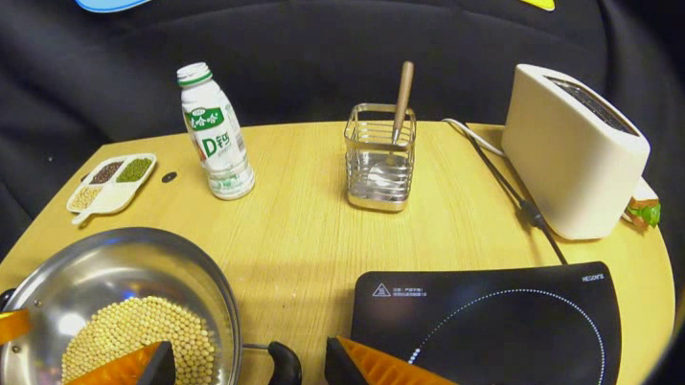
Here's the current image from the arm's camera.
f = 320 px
| distant one of the pot seen at (109,283), the black induction cooktop seen at (491,321) | the pot |
| the white drink bottle seen at (215,134) observed depth | 33.7 centimeters |
| the spot at pixel (110,10) depth from viewpoint | 40.9 centimeters |
| Distance (the white drink bottle seen at (215,134), the black induction cooktop seen at (491,321)) | 35.6 centimeters |
| camera depth of the wooden utensil seen at (404,96) | 37.2 centimeters |
| nearer item, the spot at pixel (148,130) vs the spot at pixel (294,263) | the spot at pixel (294,263) |
| more distant of the spot at pixel (432,157) / the spot at pixel (496,234) | the spot at pixel (432,157) |
